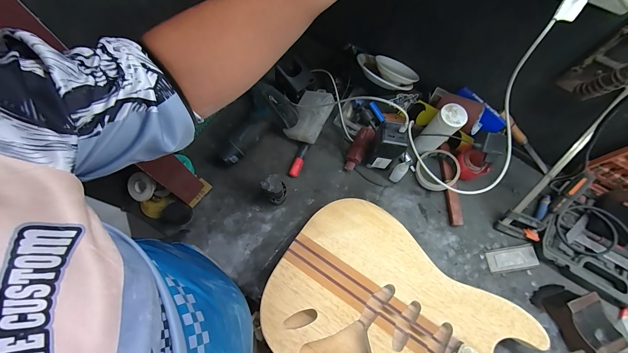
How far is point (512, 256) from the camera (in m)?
0.552
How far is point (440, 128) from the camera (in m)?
0.537
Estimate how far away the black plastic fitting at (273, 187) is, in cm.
53.9
